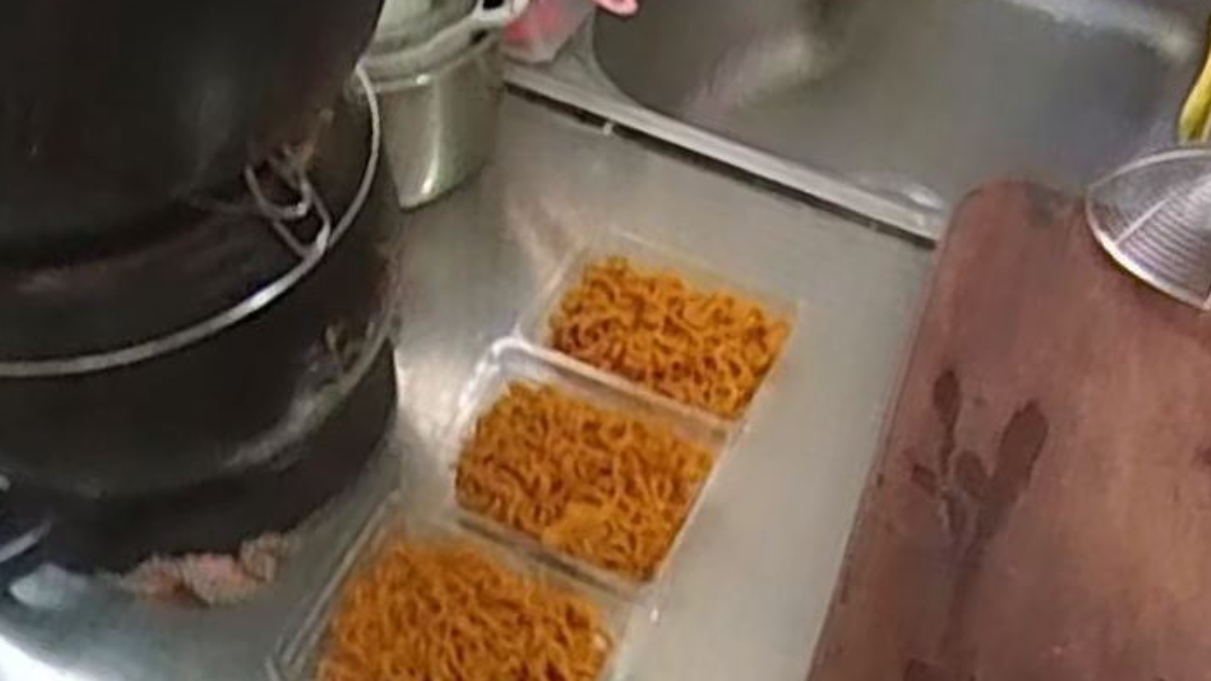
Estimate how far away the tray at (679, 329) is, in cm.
57.9
